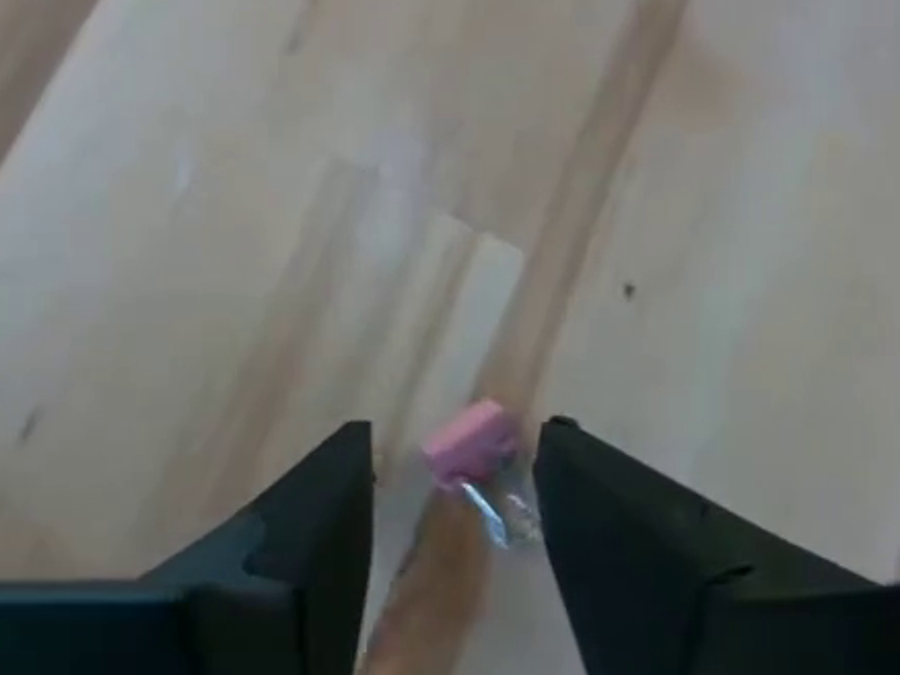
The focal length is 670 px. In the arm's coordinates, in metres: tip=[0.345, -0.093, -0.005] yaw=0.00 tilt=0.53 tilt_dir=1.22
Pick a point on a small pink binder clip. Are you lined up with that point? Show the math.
Small pink binder clip: pixel (466, 449)
Spot straight below the gripper: (457, 452)
Error right in the picture ≈ 0.002 m
Error up in the picture ≈ 0.001 m
Picture right, in the arm's axes = (cos(yaw), sin(yaw)) = (cos(0.00), sin(0.00)) = (1.000, 0.000)
Picture up, in the arm's axes = (-sin(yaw), cos(yaw)) = (0.000, 1.000)
Move = error right * picture right + error up * picture up = 0.002 * (1.000, 0.000) + 0.001 * (0.000, 1.000) = (0.002, 0.001) m
New position = tip + move = (0.345, -0.093) + (0.002, 0.001) = (0.347, -0.092) m
Distance to move = sqrt(0.002^2 + 0.001^2) = 0.002 m
Lined up (within 0.02 m)? 0.002 < 0.02, so yes
